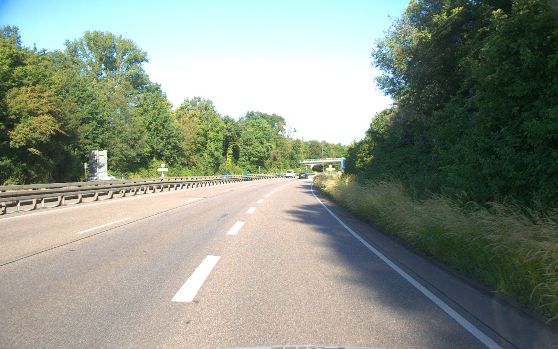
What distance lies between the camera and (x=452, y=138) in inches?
743

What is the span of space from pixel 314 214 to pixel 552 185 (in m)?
8.73

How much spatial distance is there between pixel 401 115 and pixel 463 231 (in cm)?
2260

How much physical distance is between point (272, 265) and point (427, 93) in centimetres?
1984

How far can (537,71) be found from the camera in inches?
473

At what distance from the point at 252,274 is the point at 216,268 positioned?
2.44ft

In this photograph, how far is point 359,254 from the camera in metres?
9.12

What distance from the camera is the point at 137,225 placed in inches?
527

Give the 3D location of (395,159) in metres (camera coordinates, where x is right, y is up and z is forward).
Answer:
(7.12, 0.71, 29.76)

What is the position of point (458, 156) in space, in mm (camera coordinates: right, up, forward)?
(6368, 513, 17069)

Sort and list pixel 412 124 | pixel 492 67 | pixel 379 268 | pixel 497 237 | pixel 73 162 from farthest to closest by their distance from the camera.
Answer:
pixel 73 162, pixel 412 124, pixel 492 67, pixel 379 268, pixel 497 237

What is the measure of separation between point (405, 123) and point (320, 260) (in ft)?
76.2

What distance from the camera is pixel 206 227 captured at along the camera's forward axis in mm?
13164

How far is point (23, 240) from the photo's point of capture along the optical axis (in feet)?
34.2

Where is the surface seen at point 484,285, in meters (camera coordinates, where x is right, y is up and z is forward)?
(2.74, -1.48, 6.40)

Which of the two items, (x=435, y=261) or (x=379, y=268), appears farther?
(x=435, y=261)

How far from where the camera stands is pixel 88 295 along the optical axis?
231 inches

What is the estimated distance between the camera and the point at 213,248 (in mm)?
9595

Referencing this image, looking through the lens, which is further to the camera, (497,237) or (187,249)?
(187,249)

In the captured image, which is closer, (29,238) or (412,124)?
(29,238)

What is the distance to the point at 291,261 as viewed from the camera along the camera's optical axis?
8.36m

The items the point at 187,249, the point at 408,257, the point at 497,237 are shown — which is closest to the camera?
the point at 497,237

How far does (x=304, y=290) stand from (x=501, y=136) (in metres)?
9.52
